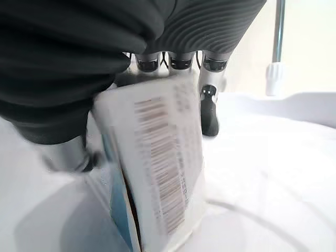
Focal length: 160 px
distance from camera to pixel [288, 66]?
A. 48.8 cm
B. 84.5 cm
A. 48.8 cm
